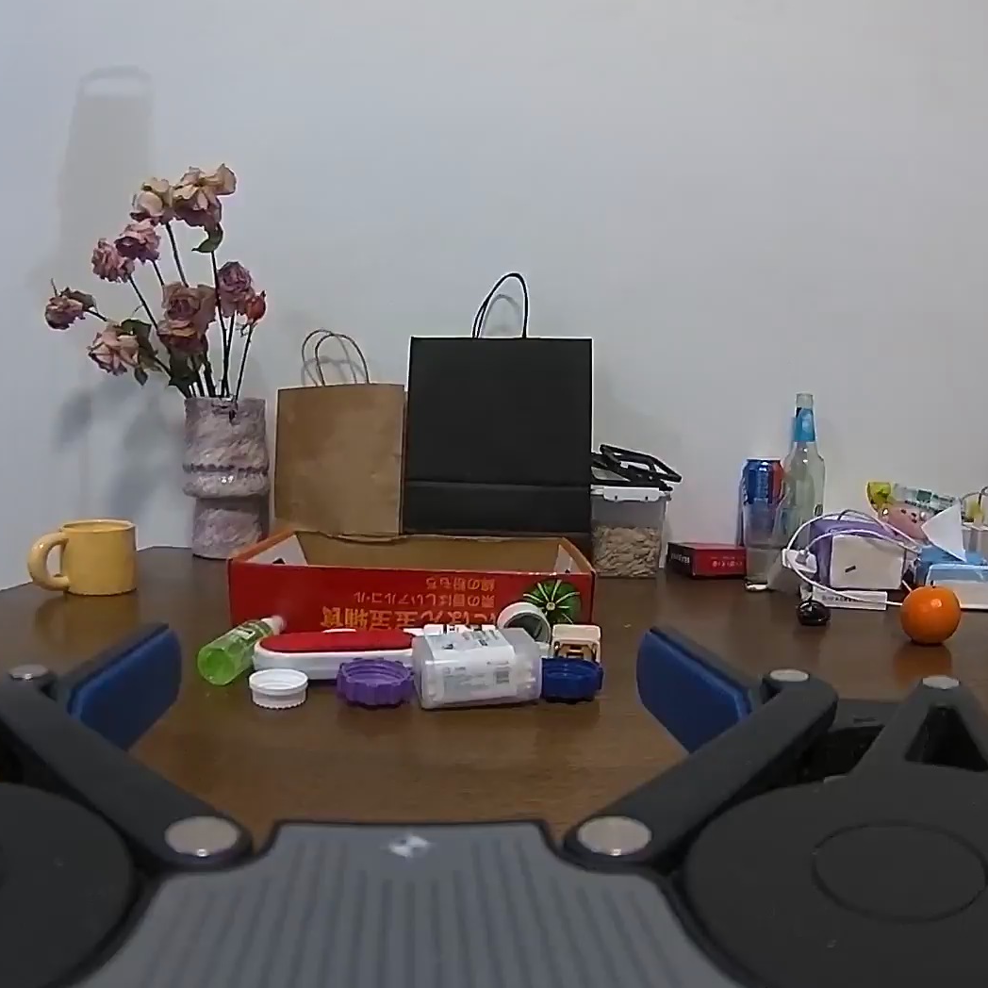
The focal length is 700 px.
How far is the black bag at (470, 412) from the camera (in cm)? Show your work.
True size ≈ 25.4 cm
Opposite edges: (406, 411), (591, 414)
Size in the image = √((591 − 406)² + (414 − 411)²) = 185 px
Depth = focal length × true size ÷ size in the image = 700 × 25.4 ÷ 185 = 96.1 cm
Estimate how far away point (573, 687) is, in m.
0.472
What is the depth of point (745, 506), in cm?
96.5
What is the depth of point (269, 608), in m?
0.615
